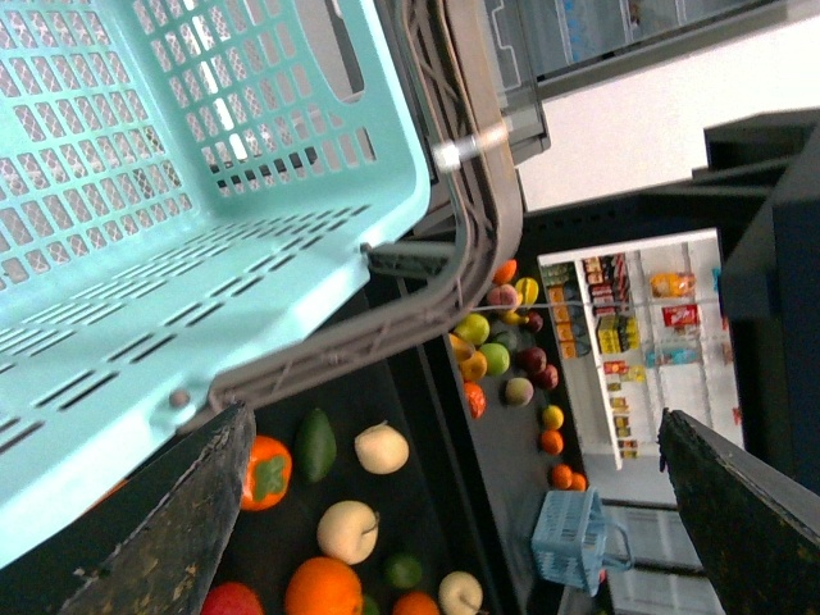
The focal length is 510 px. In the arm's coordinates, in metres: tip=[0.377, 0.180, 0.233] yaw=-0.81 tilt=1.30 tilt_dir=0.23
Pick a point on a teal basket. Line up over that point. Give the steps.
Teal basket: pixel (154, 191)
Spot straight below the gripper: (82, 461)
Offset right in the picture ≈ 0.083 m
Offset up in the picture ≈ 0.221 m
Picture right, in the arm's axes = (cos(yaw), sin(yaw)) = (cos(-0.81), sin(-0.81)) = (0.689, -0.724)
Picture up, in the arm's axes = (-sin(yaw), cos(yaw)) = (0.724, 0.689)
Move = offset right × picture right + offset up × picture up = 0.083 × (0.689, -0.724) + 0.221 × (0.724, 0.689) = (0.217, 0.092) m
Target = tip + move = (0.377, 0.180) + (0.217, 0.092) = (0.594, 0.272) m
Distance to move = √(0.217² + 0.092²) = 0.236 m
Lined up before moving (within 0.02 m)? 0.236 ≥ 0.02, so no
